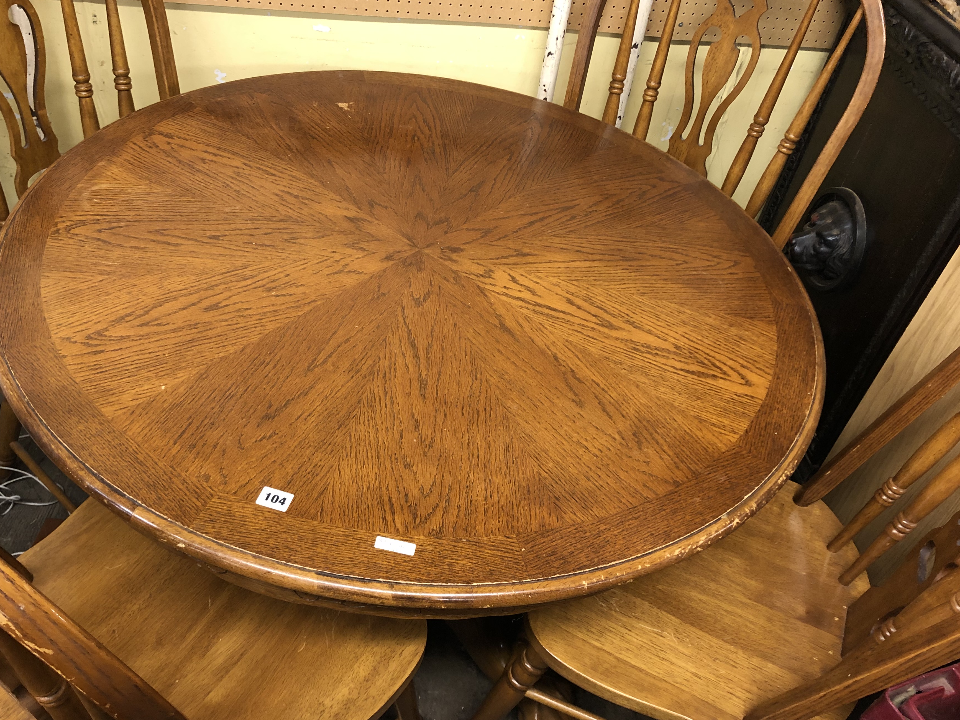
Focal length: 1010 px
Distance of the oak circular dining table @ [402, 340] relative to the wooden chair seat @ [717, 630]?
Answer:
Approx. 522mm
How far away from the viewer does the oak circular dining table sit?
Answer:
Approx. 1176mm
Which has the lower depth value, the surface at [225, 456] or the surface at [163, 160]?
Answer:
The surface at [225, 456]
How far is the surface at [163, 160] from the surface at [661, 461]?
Answer:
Approx. 780mm
Camera-to-wooden chair seat @ [717, 630] range?
Answer:
Approx. 1224mm
Give the depth of the surface at [90, 520] relative to the camera.
Answer:
Approx. 1252mm
From the camera, how far is the surface at [661, 461]?
Answer:
Approx. 1084mm
How far would I have to move to get from the surface at [90, 520] to the surface at [225, 456] in a straight line?
Answer:
Approx. 317mm
